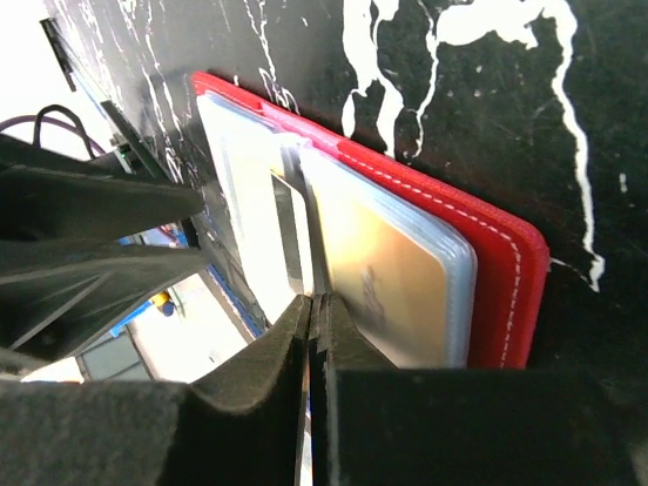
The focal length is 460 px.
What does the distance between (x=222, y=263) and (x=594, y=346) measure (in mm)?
288

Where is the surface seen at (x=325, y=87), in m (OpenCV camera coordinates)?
(0.001, -0.039, 0.116)

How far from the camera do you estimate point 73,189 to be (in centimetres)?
19.0

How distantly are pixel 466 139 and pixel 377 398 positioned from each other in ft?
0.200

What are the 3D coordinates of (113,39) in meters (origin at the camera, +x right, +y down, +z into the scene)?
(-0.137, -0.132, 0.303)

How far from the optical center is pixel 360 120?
109 millimetres

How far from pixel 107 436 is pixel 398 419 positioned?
0.066ft

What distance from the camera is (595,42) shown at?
2.28 inches

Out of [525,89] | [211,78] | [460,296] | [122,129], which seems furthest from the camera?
[122,129]

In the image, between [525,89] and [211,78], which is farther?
[211,78]

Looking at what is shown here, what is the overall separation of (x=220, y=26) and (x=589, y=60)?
0.415 feet

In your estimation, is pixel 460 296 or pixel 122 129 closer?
pixel 460 296

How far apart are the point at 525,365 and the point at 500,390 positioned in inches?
2.71

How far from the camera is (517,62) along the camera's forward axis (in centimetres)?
6.8

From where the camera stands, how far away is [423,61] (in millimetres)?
84

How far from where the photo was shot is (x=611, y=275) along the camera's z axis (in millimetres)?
70

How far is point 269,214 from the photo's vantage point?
0.532 feet

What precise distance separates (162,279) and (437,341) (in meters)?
0.127

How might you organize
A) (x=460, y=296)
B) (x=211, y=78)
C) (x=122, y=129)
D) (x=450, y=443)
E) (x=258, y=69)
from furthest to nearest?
(x=122, y=129) → (x=211, y=78) → (x=258, y=69) → (x=460, y=296) → (x=450, y=443)

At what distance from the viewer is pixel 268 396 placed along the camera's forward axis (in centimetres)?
6.4

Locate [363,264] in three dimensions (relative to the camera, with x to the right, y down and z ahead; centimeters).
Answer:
(1.0, 0.6, 12.1)

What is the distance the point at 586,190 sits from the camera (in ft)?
0.223
